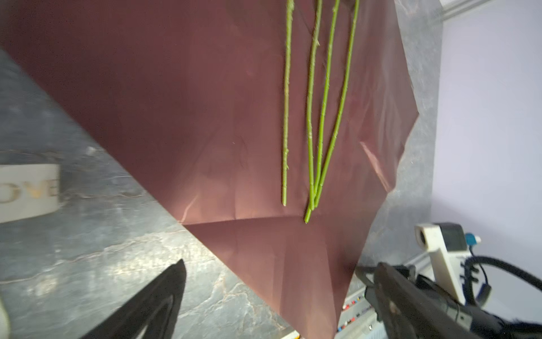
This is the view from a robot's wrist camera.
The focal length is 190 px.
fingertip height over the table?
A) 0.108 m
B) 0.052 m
A

